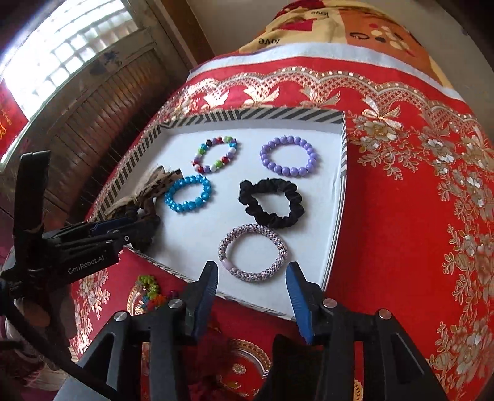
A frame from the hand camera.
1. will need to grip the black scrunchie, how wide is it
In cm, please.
5.3
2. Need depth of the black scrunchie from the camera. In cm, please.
19.4
